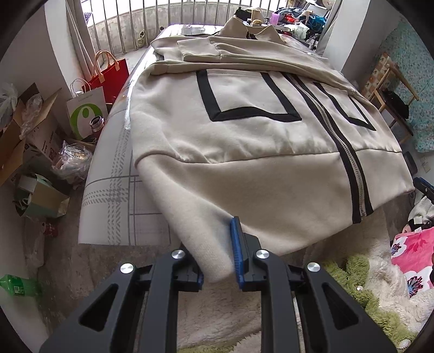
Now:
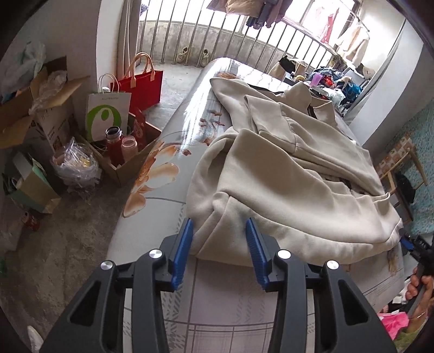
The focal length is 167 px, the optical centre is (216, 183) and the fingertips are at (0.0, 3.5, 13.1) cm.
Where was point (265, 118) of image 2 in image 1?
[193, 49]
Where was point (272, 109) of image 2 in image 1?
[200, 42]
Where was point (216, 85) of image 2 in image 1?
[154, 45]
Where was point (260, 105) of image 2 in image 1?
[189, 43]
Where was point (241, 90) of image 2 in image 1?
[175, 40]
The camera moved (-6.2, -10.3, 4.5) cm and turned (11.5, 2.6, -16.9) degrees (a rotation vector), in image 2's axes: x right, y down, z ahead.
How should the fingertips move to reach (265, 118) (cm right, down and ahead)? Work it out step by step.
Match in image 1: (193, 49)
Lens distortion: large, but it mostly cancels out here
Without the rotation = (193, 49) rotated by (-11.5, -2.6, 16.9) degrees = (219, 95)
Parallax in x = 219 - 265 = -46 px
Pixels from centre = 219 - 216 = 3 px
Depth = (focal length * move right - pixels from centre * move ahead) / parallax = (167 * (-6.2) - 3 * 4.5) / (-46) = (-1035.4 - 13.5) / (-46) = -1048.9 / (-46) = 22.8 cm
Right of the camera ~ 7.3 cm
Down from the camera ~ -9.5 cm
From the fingertips = (right, down, depth) - fingertips = (7.3, -9.5, 22.8) - (0.0, 3.5, 13.1) = (7.3, -13.0, 9.7) cm
Between the fingers? no
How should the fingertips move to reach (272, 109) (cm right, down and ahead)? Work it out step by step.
Match in image 1: (200, 42)
Lens distortion: large, but it mostly cancels out here
Without the rotation = (200, 42) rotated by (-11.5, -2.6, 16.9) degrees = (227, 92)
Parallax in x = 227 - 272 = -45 px
Pixels from centre = 227 - 216 = 11 px
Depth = (focal length * move right - pixels from centre * move ahead) / parallax = (167 * (-6.2) - 11 * 4.5) / (-45) = (-1035.4 - 49.5) / (-45) = -1084.9 / (-45) = 24.1 cm
Right of the camera ~ 9.0 cm
Down from the camera ~ -11.9 cm
From the fingertips = (right, down, depth) - fingertips = (9.0, -11.9, 24.1) - (0.0, 3.5, 13.1) = (9.0, -15.4, 11.0) cm
Between the fingers? no
